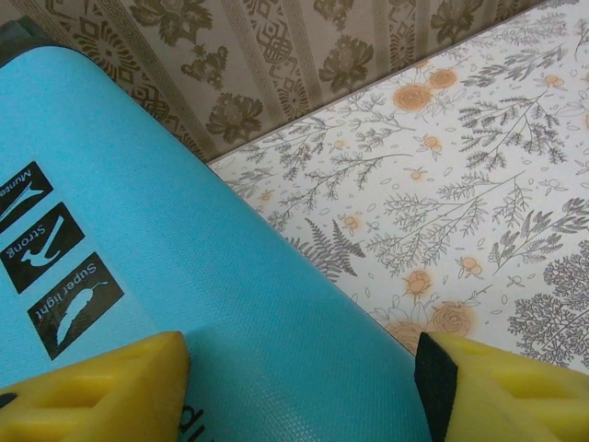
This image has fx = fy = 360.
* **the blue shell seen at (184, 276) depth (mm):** 106
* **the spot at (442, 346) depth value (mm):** 79
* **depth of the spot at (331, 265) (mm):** 325
